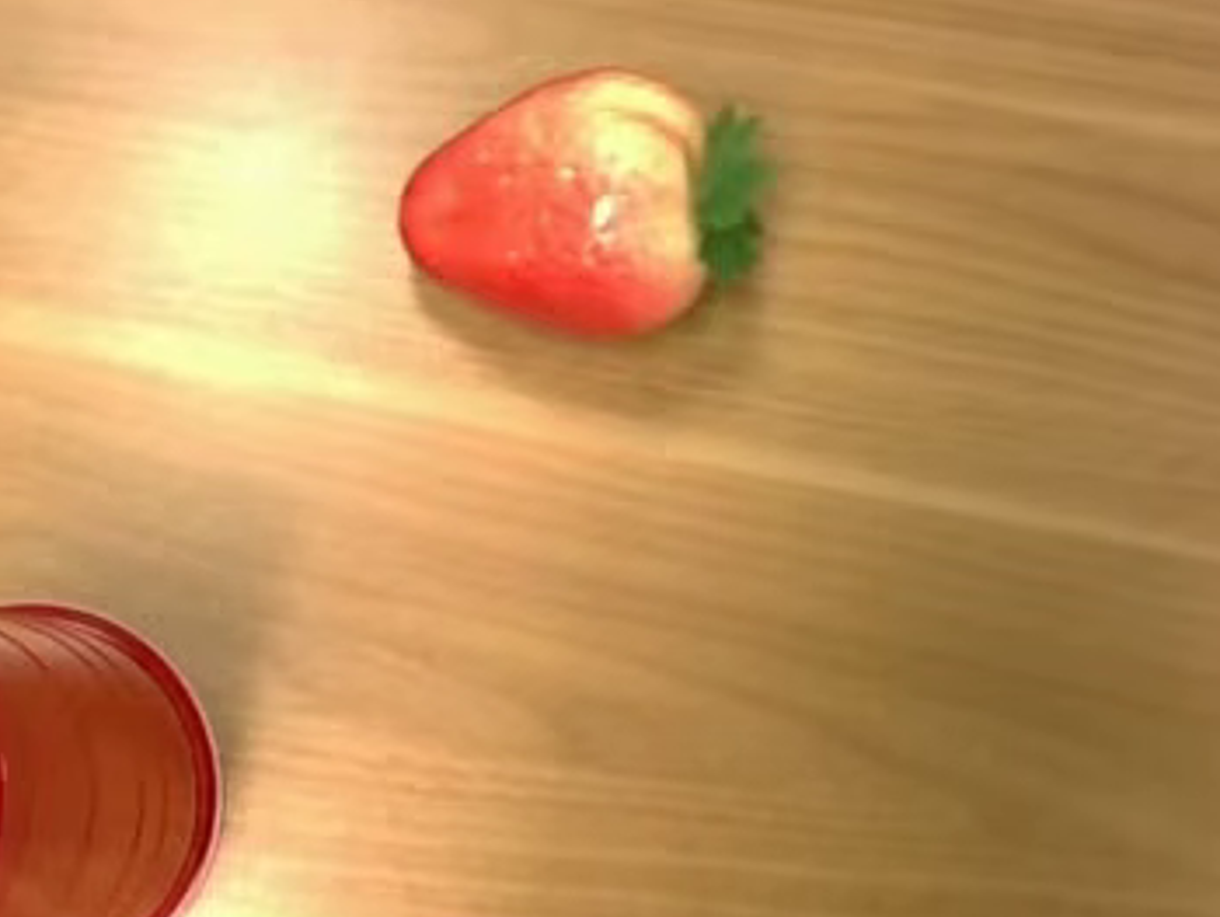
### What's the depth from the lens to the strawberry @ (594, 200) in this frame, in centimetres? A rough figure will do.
Estimated at 30 centimeters.

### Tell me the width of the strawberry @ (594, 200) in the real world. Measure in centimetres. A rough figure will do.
I'd say 6 centimeters.

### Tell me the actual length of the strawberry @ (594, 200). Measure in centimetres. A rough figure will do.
I'd guess 8 centimeters.

